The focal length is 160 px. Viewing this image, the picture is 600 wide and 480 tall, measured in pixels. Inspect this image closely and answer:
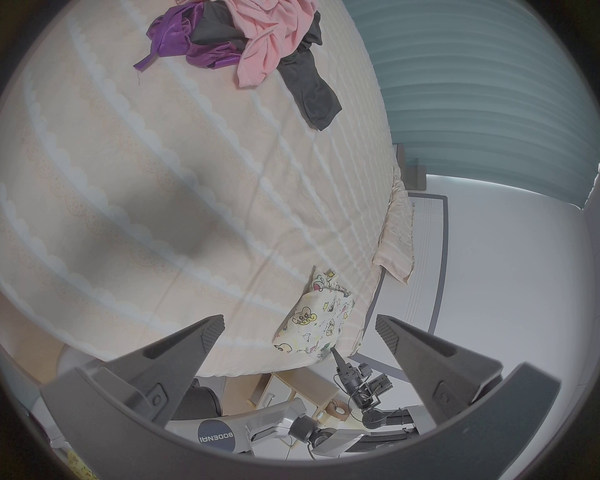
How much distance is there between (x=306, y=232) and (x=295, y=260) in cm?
6.0

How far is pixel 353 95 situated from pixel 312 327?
0.69 m

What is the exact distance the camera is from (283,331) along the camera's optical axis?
0.30 m

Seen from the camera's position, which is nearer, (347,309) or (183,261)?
(183,261)

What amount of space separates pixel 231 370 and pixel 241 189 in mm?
302

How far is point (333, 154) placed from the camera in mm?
360

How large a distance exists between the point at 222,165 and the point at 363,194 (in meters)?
0.51

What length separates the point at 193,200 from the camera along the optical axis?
158 mm

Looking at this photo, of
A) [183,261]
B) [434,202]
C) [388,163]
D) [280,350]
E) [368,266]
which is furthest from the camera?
[434,202]

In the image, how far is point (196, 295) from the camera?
173mm

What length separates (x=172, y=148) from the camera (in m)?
0.13

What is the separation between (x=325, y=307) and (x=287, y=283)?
0.10 meters

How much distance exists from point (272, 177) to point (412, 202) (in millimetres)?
1486

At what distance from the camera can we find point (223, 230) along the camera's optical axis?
7.59 inches

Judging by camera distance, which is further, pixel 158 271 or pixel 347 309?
pixel 347 309

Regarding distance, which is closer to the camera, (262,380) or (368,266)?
(368,266)

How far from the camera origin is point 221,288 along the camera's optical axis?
200mm

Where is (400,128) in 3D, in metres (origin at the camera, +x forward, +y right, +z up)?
(1.099, 0.897, 0.985)

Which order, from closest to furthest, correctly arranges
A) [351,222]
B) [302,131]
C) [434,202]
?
[302,131] < [351,222] < [434,202]

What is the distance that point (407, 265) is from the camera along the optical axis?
36.70 inches

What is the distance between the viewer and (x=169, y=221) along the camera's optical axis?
141 mm

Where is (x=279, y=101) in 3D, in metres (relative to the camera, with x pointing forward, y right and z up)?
(0.215, -0.031, 0.228)

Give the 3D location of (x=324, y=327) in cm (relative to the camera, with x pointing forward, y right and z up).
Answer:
(34.6, 5.9, -20.2)
